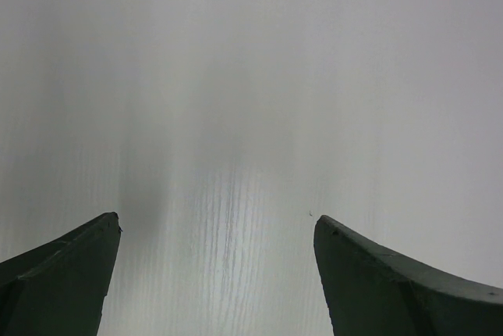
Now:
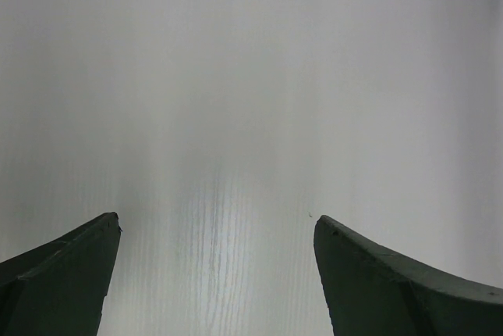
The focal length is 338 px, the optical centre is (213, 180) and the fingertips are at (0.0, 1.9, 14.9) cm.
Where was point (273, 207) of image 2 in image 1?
[290, 202]
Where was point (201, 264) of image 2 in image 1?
[215, 261]
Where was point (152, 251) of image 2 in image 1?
[163, 247]
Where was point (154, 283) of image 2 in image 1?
[165, 280]
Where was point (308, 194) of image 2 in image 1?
[326, 191]
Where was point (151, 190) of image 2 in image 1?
[162, 184]
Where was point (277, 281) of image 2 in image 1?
[293, 280]
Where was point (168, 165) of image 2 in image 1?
[181, 157]
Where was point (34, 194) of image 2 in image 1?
[41, 186]
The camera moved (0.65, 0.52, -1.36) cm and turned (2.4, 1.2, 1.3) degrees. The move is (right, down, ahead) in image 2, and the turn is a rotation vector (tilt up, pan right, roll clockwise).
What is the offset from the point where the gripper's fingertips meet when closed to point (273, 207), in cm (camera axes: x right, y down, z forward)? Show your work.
Match in image 1: (290, 202)
Lens distortion: small, but the point shifts too little to triangulate reliably
Estimated depth: about 27.7 cm
Right of the camera = (x - centre x) * depth / focal length = (273 - 213) * 27.7 / 338 = 4.9 cm
Down from the camera = (y - centre y) * depth / focal length = (207 - 180) * 27.7 / 338 = 2.2 cm
From the fingertips = (right, down, depth) - fingertips = (4.9, 2.2, 27.7) - (0.0, 1.9, 14.9) = (4.9, 0.3, 12.8) cm
Between the fingers? no
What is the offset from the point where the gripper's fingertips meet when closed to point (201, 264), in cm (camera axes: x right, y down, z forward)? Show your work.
Match in image 1: (215, 261)
Lens distortion: small
Corrected for the turn = (215, 261) rotated by (-2.4, -1.2, -1.3) degrees = (210, 276)
Disparity in y = 276 - 264 = 12 px
Pixels from centre = 276 - 180 = 96 px
Depth = (focal length * move down - pixels from centre * move ahead) / disparity = (338 * 0.52 - 96 * (-1.36)) / 12 = (175.76 - (-130.56)) / 12 = 306.32 / 12 = 25.5 cm
Right of the camera = (x - centre x) * depth / focal length = (201 - 213) * 25.5 / 338 = -0.9 cm
Down from the camera = (y - centre y) * depth / focal length = (264 - 180) * 25.5 / 338 = 6.3 cm
From the fingertips = (right, down, depth) - fingertips = (-0.9, 6.3, 25.5) - (0.0, 1.9, 14.9) = (-0.9, 4.4, 10.6) cm
Between the fingers? no
